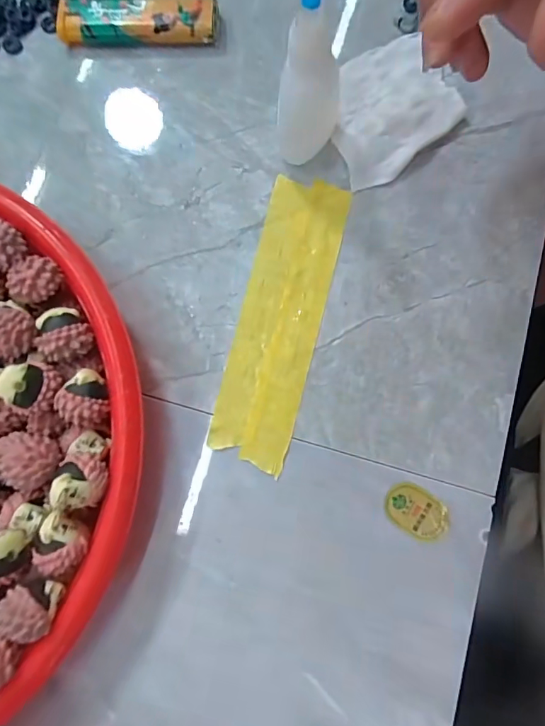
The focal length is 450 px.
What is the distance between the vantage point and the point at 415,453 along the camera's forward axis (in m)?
0.19

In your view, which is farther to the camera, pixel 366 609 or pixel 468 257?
pixel 468 257

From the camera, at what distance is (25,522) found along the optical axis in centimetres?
17.3

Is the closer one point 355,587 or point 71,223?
point 355,587

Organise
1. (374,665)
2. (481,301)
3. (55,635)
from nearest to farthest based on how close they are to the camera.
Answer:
(55,635) < (374,665) < (481,301)

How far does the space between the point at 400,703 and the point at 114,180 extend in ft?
0.84

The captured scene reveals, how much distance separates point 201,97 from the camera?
222 mm

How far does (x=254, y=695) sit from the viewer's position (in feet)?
0.59

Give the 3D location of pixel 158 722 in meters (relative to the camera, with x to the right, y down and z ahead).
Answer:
(-0.044, 0.138, 0.179)

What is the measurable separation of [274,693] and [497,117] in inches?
10.77

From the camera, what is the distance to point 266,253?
0.21 m

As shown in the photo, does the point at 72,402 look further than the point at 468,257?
No

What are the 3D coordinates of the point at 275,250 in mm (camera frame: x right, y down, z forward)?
(2, -52, 208)

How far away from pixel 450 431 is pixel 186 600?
12.9 centimetres

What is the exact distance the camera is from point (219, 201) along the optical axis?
0.699ft

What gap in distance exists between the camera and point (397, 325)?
0.659ft

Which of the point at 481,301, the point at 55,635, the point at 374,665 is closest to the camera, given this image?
the point at 55,635

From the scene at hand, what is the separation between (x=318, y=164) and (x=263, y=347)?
93 mm

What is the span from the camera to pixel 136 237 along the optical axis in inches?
8.27

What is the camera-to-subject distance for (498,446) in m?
0.19

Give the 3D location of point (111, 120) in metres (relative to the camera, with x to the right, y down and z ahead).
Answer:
(-0.078, -0.118, 0.219)

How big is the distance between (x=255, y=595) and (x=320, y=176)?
18.7cm

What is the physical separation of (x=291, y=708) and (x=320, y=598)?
0.04 metres
